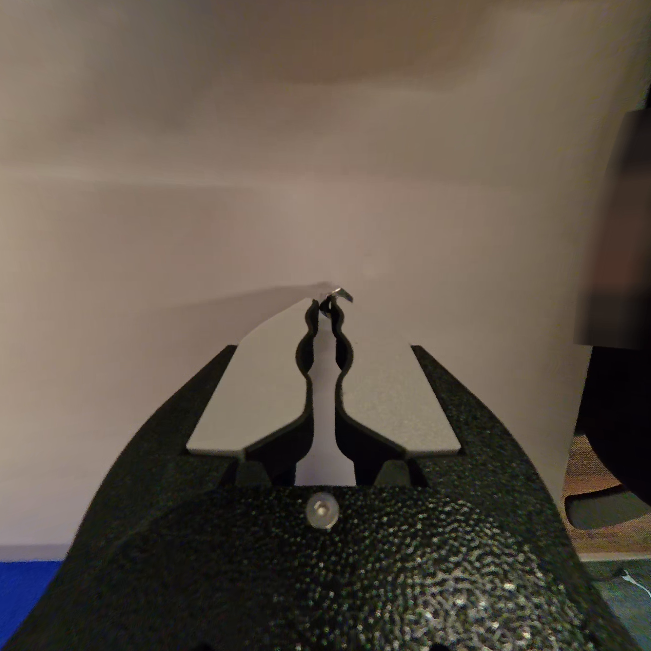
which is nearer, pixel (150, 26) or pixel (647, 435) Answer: Pixel (150, 26).
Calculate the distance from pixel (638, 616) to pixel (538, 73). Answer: 232.7 centimeters.
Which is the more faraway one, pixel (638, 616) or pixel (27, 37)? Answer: Pixel (638, 616).
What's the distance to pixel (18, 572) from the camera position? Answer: 17.1 centimeters.
